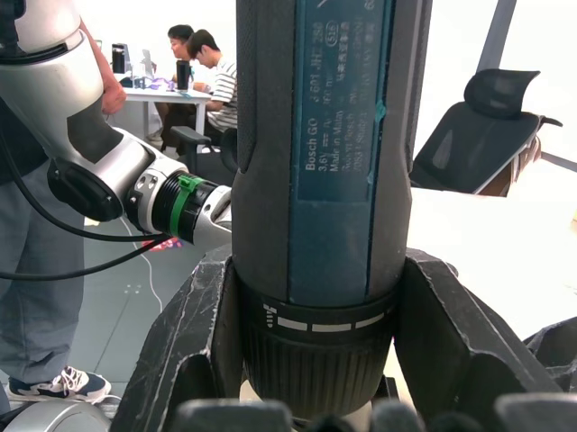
Which of the surface at (370,348) and the surface at (521,171) is the camera farther from? Reply in plain English. Answer: It would be the surface at (521,171).
what is distance of the surface at (106,190) to the camera
Roughly is fine. Reply in plain English. Answer: About 27 centimetres.
How far away does the surface at (158,184) sit from the point where this was shot? Roughly is fine. Reply in plain English. Answer: Roughly 28 centimetres from the viewpoint.
The surface at (327,393) is how far from the camera? Roughly is fine. Reply in plain English. Answer: About 8 centimetres from the camera.
Measure the surface at (158,184) to the surface at (16,306), straight line. Roughly is fine. Reply in plain English. Answer: Close to 76 centimetres.
Can you estimate how far the surface at (358,129) is from the surface at (370,348)? Roughly is fine. Reply in plain English. Answer: Straight line: 5 centimetres.
